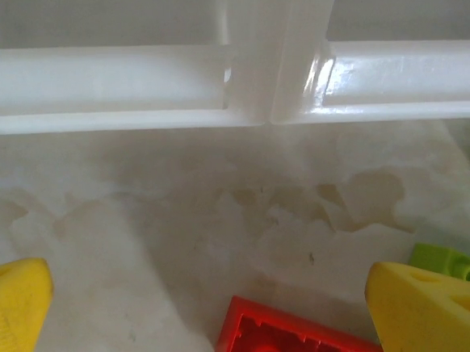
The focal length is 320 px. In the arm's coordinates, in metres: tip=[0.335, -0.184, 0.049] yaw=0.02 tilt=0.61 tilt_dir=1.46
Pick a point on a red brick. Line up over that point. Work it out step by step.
Red brick: pixel (292, 332)
Spot straight below the gripper: (199, 257)
Gap right in the image ≈ 0.035 m
Gap up in the image ≈ -0.026 m
Image right, in the arm's axes = (cos(yaw), sin(yaw)) = (cos(0.02), sin(0.02)) = (1.000, 0.020)
Image up, in the arm's axes = (-sin(yaw), cos(yaw)) = (-0.020, 1.000)
Move = gap right · image right + gap up · image up = 0.035 · (1.000, 0.020) + (-0.026) · (-0.020, 1.000) = (0.036, -0.025) m
New position = tip + move = (0.335, -0.184) + (0.036, -0.025) = (0.371, -0.209) m
Length of the move = √(0.036² + (-0.025)²) = 0.044 m
Lined up to begin with (within 0.02 m)? 0.044 ≥ 0.02, so no
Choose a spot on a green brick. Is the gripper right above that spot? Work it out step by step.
Green brick: pixel (442, 259)
Spot straight below the gripper: (199, 257)
Gap right in the image ≈ 0.098 m
Gap up in the image ≈ 0.000 m
Image right, in the arm's axes = (cos(yaw), sin(yaw)) = (cos(0.02), sin(0.02)) = (1.000, 0.020)
Image up, in the arm's axes = (-sin(yaw), cos(yaw)) = (-0.020, 1.000)
Move = gap right · image right + gap up · image up = 0.098 · (1.000, 0.020) + 0.000 · (-0.020, 1.000) = (0.098, 0.002) m
New position = tip + move = (0.335, -0.184) + (0.098, 0.002) = (0.433, -0.182) m
Length of the move = √(0.098² + 0.002²) = 0.098 m
Lined up (within 0.02 m)? 0.098 ≥ 0.02, so no
